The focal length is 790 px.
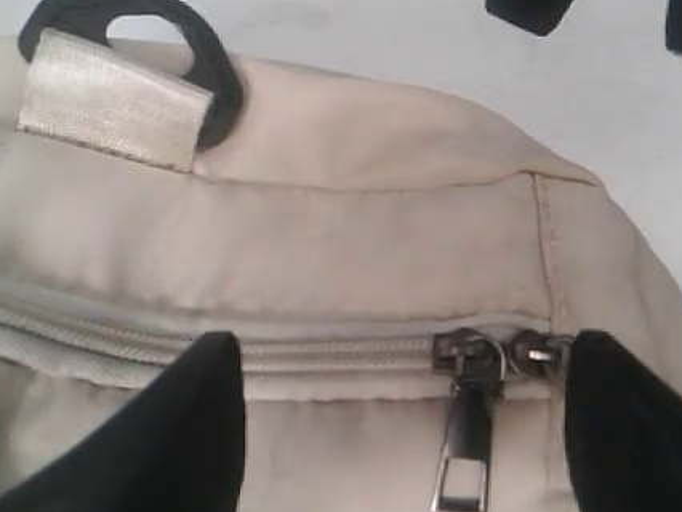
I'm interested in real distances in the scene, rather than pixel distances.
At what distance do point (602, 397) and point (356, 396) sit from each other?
0.067 m

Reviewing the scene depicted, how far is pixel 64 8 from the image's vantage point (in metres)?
0.165

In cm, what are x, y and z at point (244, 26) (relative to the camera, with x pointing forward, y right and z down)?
(54.6, -6.8, -16.1)

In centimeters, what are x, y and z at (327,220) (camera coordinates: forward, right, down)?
(17.4, -0.3, -0.8)

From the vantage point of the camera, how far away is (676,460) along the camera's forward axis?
8.1 centimetres

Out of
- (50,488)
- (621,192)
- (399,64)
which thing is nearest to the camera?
(50,488)

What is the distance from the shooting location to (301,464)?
156mm

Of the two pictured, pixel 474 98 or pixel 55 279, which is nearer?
pixel 55 279

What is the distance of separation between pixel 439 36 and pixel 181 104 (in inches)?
15.25

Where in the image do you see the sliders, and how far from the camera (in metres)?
[468, 354], 0.154 metres

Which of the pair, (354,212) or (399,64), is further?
(399,64)

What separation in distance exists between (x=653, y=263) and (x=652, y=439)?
0.331 feet

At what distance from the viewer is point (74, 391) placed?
156 mm

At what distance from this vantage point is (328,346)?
0.160 meters

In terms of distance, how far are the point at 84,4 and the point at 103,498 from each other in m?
0.120

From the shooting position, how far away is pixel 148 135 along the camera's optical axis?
6.77 inches

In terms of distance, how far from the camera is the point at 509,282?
160 mm

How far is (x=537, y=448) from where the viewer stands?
0.503ft
